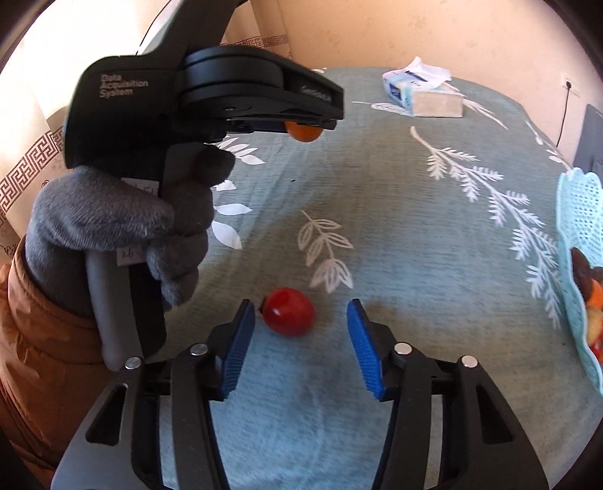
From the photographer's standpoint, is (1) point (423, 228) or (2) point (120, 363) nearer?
(2) point (120, 363)

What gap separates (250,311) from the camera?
11.2 centimetres

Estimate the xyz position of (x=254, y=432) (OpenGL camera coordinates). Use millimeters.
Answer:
(-24, -100, -94)

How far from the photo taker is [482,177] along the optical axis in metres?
0.173

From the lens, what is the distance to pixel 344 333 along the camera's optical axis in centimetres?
12.3

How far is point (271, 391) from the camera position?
109mm

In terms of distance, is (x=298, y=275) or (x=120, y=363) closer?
(x=120, y=363)

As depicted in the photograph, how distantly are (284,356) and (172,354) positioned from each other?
8.2 centimetres

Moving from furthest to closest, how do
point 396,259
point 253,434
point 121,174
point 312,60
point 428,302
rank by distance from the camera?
point 312,60 > point 396,259 > point 428,302 > point 253,434 > point 121,174

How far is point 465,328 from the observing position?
0.105 meters

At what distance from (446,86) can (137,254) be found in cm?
39.4

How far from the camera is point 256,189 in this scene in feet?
0.735

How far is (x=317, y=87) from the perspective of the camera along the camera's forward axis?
8.7cm

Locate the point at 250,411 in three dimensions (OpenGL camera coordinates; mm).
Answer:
(-27, -90, -103)

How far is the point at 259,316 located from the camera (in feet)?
0.459

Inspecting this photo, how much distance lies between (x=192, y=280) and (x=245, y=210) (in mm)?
121

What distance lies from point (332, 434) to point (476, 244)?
0.159 metres

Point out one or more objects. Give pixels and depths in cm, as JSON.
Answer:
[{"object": "red fruit", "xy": [288, 312], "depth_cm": 11.7}]
